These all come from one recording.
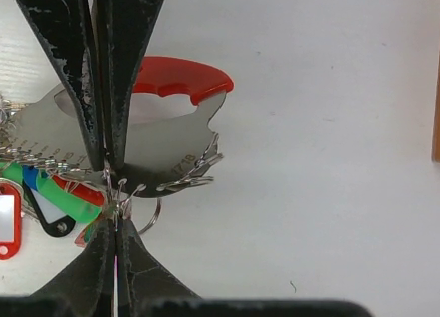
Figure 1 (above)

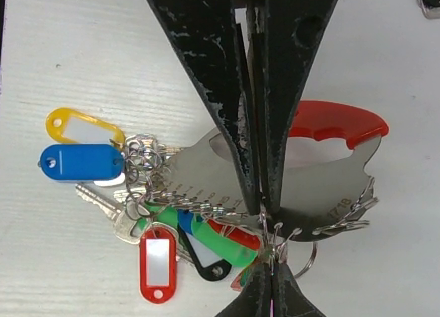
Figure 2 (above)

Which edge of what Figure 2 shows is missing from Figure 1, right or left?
left

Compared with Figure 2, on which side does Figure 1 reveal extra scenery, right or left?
right

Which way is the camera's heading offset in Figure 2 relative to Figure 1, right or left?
left

